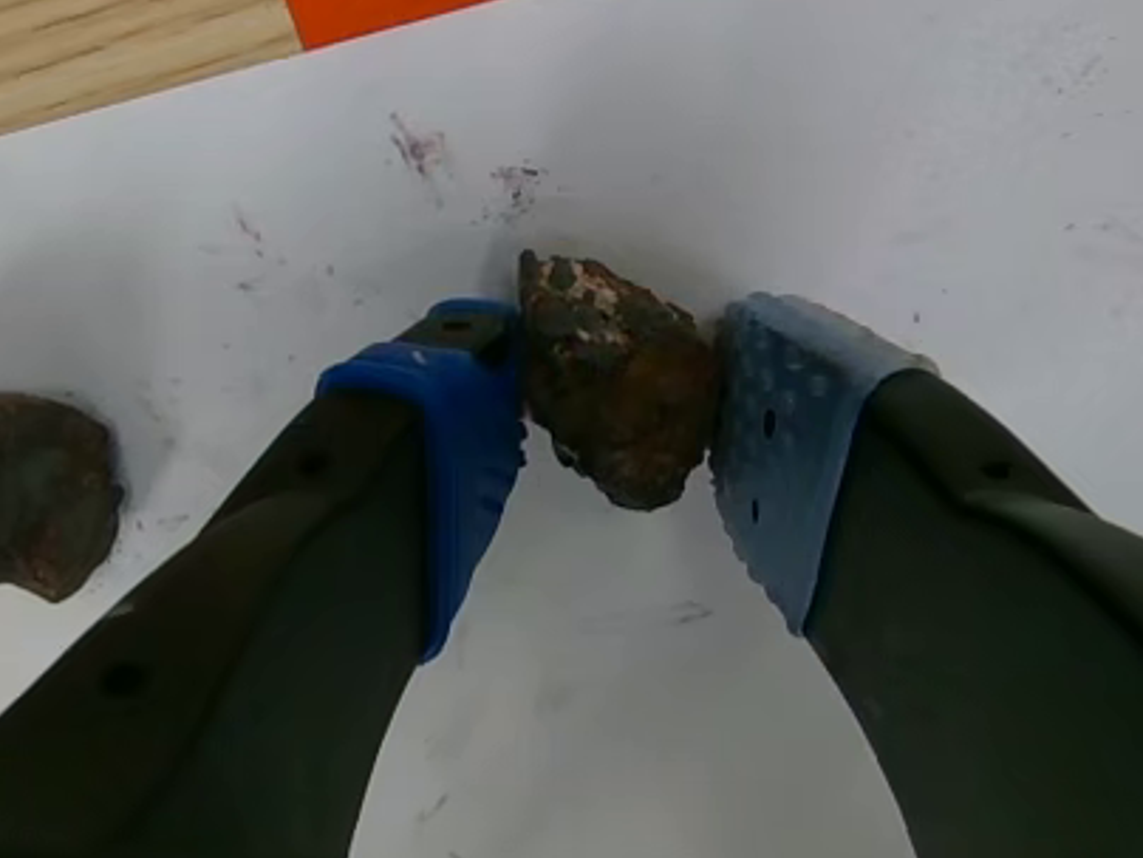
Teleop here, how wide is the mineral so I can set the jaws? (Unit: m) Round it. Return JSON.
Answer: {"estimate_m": 0.02}
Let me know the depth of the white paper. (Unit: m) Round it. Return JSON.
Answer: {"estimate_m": 0.10}
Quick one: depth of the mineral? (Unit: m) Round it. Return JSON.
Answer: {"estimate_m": 0.11}
